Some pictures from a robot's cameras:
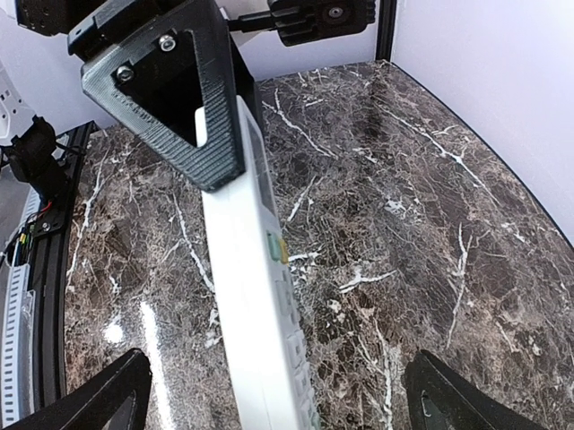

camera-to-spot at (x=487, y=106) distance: 44.5 cm
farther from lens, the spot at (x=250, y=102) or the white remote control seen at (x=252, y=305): the spot at (x=250, y=102)
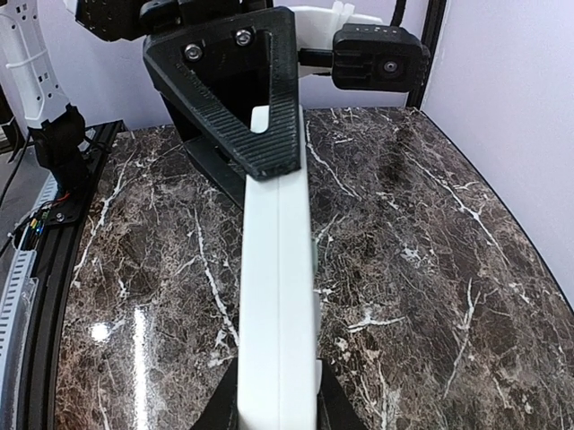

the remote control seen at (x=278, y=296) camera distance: 7.7 cm
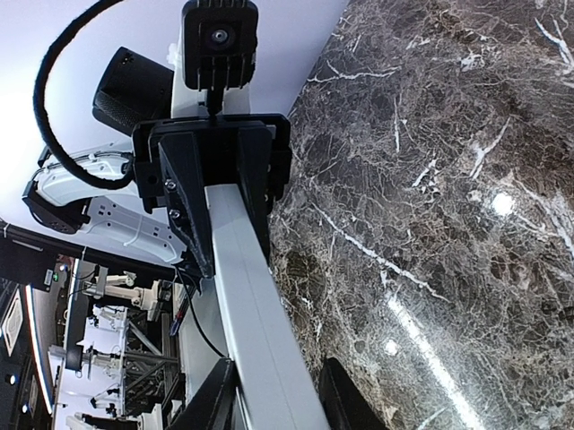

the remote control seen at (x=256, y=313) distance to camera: 9.7 cm
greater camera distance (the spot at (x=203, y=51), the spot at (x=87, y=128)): the spot at (x=87, y=128)
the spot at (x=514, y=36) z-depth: 21.5 cm
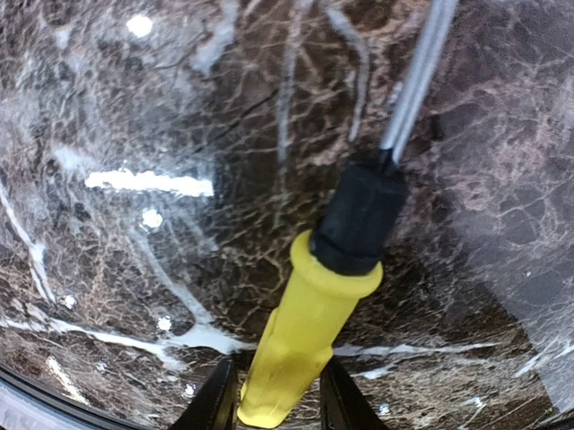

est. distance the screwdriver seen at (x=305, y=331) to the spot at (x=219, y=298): 3.0 cm
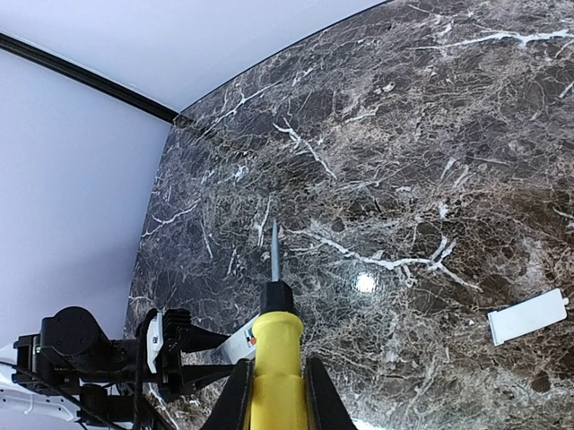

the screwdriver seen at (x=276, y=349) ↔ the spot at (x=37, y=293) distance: 77.9 cm
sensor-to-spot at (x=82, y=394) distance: 44.2 cm
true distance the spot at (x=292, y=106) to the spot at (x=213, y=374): 38.2 cm
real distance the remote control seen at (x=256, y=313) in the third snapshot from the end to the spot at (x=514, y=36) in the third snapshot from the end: 35.4 cm
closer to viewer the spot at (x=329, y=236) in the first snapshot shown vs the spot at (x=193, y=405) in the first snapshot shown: the spot at (x=193, y=405) in the first snapshot shown
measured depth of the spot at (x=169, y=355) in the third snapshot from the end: 332.0 cm
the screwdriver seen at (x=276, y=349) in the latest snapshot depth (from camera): 9.3 cm
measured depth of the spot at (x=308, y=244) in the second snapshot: 8.3 cm
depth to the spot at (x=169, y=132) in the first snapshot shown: 10.1 cm
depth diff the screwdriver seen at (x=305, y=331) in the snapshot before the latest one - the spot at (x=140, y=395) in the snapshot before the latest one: -6.1 cm
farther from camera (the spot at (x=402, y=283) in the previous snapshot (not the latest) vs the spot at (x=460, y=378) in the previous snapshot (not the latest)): the spot at (x=460, y=378) in the previous snapshot (not the latest)
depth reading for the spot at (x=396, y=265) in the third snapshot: 30.7 cm
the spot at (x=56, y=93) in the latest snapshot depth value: 62.5 cm
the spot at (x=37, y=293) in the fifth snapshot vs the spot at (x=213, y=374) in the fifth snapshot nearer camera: the spot at (x=213, y=374) in the fifth snapshot
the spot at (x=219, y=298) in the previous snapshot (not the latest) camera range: 8.1 cm
